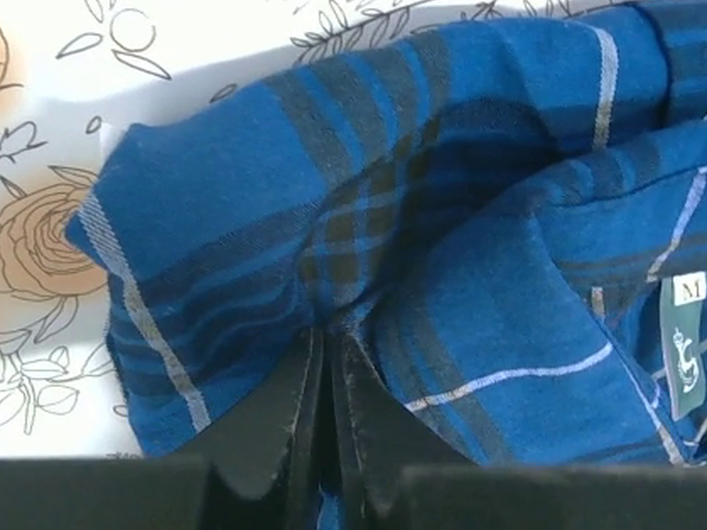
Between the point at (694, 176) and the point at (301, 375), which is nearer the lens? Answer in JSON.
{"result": "point at (301, 375)"}
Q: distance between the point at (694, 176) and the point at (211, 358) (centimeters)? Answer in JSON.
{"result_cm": 10.5}
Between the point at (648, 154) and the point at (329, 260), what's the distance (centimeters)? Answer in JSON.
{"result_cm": 6.7}
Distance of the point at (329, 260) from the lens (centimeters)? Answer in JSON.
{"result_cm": 13.4}
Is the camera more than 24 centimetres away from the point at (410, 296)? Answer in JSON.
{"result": false}
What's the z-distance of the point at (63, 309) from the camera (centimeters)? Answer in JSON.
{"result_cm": 13.8}
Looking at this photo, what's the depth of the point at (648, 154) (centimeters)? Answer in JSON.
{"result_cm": 13.3}
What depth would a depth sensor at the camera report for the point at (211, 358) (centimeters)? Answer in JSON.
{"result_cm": 12.7}
